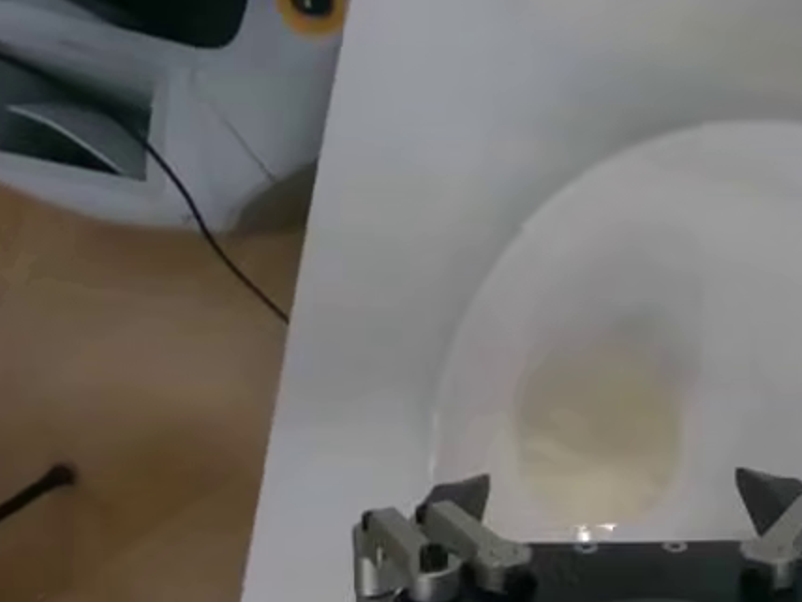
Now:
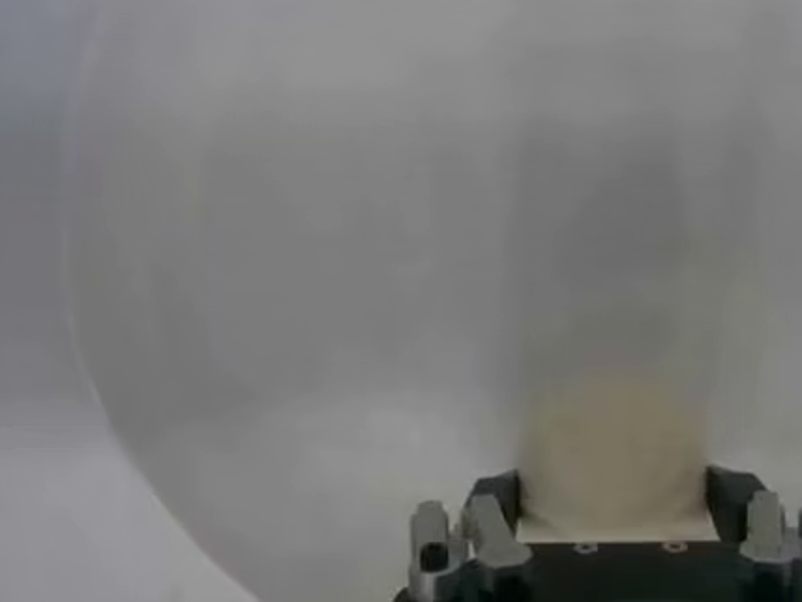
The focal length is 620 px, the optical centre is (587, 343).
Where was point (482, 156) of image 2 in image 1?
[709, 377]
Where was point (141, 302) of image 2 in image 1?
[469, 438]
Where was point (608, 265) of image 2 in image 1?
[775, 465]
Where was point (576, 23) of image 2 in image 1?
[790, 300]
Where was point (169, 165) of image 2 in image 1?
[511, 351]
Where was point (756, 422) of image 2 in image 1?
out of view
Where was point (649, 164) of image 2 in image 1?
out of view
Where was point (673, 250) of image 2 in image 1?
out of view
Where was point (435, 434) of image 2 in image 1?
hidden
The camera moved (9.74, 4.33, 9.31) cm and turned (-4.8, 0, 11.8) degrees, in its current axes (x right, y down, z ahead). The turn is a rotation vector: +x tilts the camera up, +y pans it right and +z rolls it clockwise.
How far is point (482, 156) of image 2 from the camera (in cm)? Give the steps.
In image 1: (709, 377)
Lens distortion: small
Corrected for the turn = (709, 377) rotated by (4.8, 0, -11.8) degrees = (708, 300)
Disparity in x = 708 − 482 = 226 px
Pixels from centre = 708 − 587 = 121 px
Depth = (focal length × move right − pixels from centre × move ahead) / disparity = (620 × 9.74 − 121 × 9.31) / 226 = (6038.8 − 1126.51) / 226 = 4912.29 / 226 = 21.7 cm
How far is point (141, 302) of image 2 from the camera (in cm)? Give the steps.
In image 1: (469, 438)
Lens distortion: small
Corrected for the turn = (469, 438) rotated by (4.8, 0, -11.8) degrees = (487, 408)
Disparity in x = 487 − 141 = 346 px
Pixels from centre = 487 − 587 = -100 px
Depth = (focal length × move right − pixels from centre × move ahead) / disparity = (620 × 9.74 − (-100) × 9.31) / 346 = (6038.8 − (-931)) / 346 = 6969.8 / 346 = 20.1 cm
